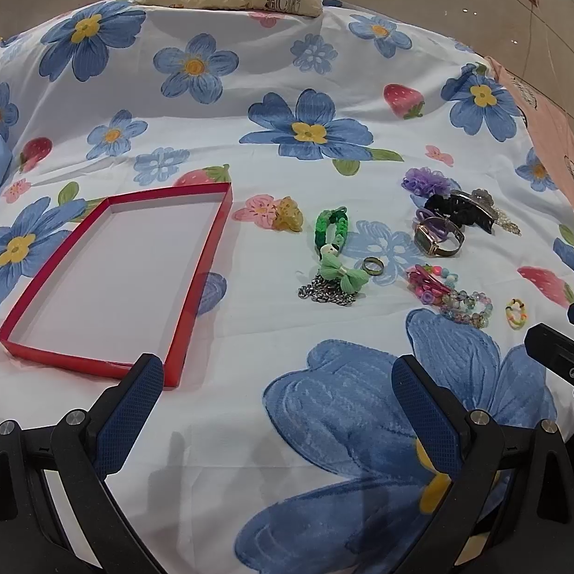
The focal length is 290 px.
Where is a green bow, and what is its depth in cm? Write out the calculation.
Pixel: (331, 270)
Edges: (320, 263), (362, 286)
Size in the image = √((362 - 320)² + (286 - 263)²) = 48 px
Physical size ≈ 4.2 cm
Distance = focal length · physical size / size in the image = 290 · 4.2 / 48 = 25.4 cm
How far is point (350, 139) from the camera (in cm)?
54.7
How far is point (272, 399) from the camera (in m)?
0.15
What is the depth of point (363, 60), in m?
0.52
